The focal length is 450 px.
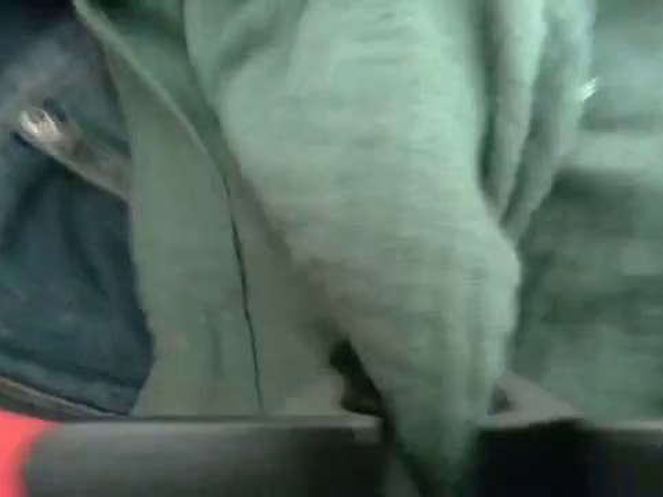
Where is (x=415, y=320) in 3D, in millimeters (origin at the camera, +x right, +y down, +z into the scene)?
(14, 12, 72)

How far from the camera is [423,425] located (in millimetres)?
72

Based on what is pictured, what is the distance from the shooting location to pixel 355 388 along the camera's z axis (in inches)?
2.60

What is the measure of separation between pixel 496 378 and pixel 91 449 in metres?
0.055

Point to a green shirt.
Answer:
(442, 402)

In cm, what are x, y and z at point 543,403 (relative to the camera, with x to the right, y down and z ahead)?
(3.0, 2.2, 6.1)

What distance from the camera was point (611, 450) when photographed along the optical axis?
33 millimetres

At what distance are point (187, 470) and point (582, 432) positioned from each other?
0.031m

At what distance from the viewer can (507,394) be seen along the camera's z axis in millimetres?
63

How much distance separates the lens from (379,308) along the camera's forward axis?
7.6cm

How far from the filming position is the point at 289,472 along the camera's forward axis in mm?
35

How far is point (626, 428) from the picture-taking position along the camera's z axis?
0.034 metres

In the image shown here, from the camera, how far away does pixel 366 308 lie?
77 millimetres
